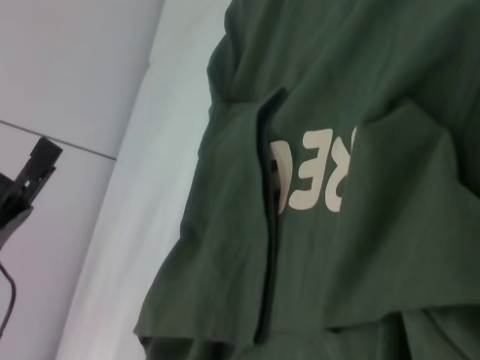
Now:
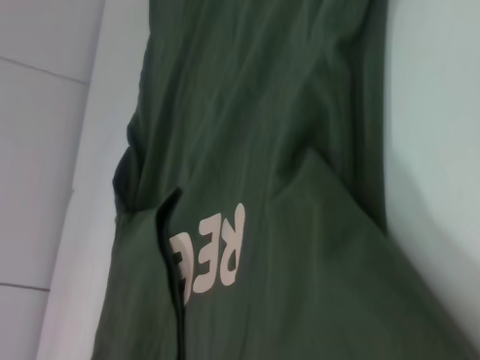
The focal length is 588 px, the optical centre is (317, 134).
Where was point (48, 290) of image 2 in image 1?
[114, 159]
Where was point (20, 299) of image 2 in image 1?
[88, 162]
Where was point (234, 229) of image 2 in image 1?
[348, 152]
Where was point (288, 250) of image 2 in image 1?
[433, 196]
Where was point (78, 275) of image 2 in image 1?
[150, 152]
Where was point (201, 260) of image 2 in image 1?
[301, 175]
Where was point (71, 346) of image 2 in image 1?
[136, 221]
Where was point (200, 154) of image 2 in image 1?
[313, 59]
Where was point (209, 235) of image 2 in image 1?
[315, 150]
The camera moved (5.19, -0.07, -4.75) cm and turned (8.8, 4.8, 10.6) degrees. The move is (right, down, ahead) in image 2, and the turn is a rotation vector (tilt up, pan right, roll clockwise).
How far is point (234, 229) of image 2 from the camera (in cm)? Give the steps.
Match in image 1: (348, 152)
Lens distortion: small
Corrected for the turn = (348, 152) rotated by (-8.8, -4.8, -10.6) degrees = (310, 241)
Shift in x = 310 - 234 = 76 px
Pixels from centre = 310 - 317 = -7 px
Depth = (focal length * move right - pixels from centre * move ahead) / shift = (588 * 5.19 - (-7) * (-4.75)) / 76 = (3051.72 - 33.25) / 76 = 3018.47 / 76 = 39.7 cm
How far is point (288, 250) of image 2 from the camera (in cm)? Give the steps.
Match in image 1: (433, 196)
Lens distortion: small
Corrected for the turn = (433, 196) rotated by (-8.8, -4.8, -10.6) degrees = (403, 269)
Shift in x = 403 - 288 = 115 px
Pixels from centre = 403 - 317 = 86 px
Depth = (focal length * move right - pixels from centre * move ahead) / shift = (588 * 5.19 - 86 * (-4.75)) / 115 = (3051.72 - (-408.5)) / 115 = 3460.22 / 115 = 30.1 cm
